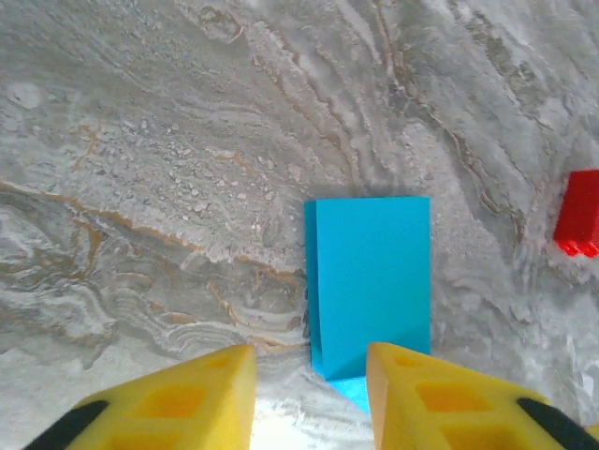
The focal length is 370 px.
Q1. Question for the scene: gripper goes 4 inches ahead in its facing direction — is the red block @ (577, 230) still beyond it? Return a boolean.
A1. true

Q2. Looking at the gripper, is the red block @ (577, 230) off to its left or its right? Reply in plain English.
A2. Horizontally, the red block @ (577, 230) is offset from the gripper to the right.

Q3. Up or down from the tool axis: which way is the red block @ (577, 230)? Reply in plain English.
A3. In gripper coordinates, pointing straight at the red block @ (577, 230) requires the gripper to move down.

